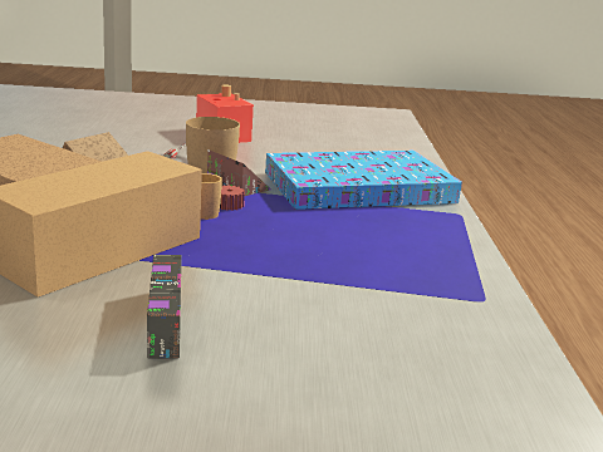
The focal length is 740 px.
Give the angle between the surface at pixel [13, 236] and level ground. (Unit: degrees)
roughly 90 degrees
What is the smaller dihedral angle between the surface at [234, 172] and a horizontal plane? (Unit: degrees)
roughly 90 degrees
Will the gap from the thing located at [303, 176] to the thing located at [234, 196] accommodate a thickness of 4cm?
yep
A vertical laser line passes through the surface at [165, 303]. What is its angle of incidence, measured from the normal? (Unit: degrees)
roughly 0 degrees
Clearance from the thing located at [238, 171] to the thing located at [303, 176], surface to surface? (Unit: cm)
roughly 1cm
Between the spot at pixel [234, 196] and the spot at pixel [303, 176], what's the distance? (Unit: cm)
roughly 11cm
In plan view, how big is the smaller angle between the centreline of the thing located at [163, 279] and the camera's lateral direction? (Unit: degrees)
roughly 82 degrees
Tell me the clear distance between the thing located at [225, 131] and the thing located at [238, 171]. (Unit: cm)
roughly 1cm
